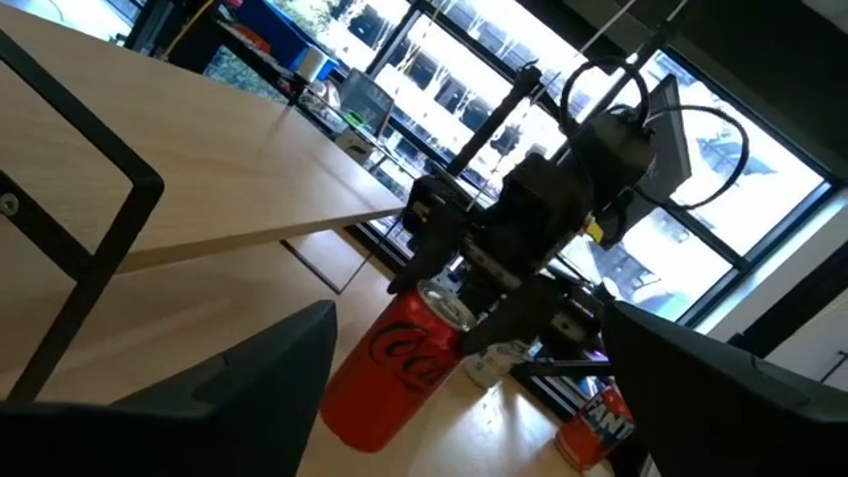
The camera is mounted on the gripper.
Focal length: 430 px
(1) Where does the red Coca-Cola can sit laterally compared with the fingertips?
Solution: Left 3.2 cm
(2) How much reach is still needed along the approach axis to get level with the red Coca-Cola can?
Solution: About 13.9 cm
